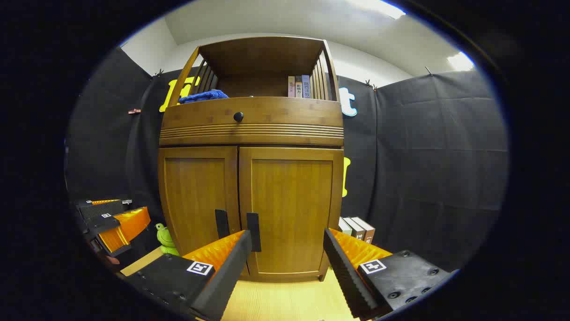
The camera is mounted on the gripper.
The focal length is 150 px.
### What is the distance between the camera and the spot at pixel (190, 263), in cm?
The camera is 6.3 cm from the spot at pixel (190, 263).

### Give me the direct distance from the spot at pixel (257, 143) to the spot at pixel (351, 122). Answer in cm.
Approximately 86.4 cm.

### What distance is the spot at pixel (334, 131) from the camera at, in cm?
The camera is 38.5 cm from the spot at pixel (334, 131).

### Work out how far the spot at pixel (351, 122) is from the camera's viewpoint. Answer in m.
Roughly 0.983 m from the viewpoint.

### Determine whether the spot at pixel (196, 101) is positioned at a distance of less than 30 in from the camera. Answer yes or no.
Yes

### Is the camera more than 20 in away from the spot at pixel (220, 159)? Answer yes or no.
No

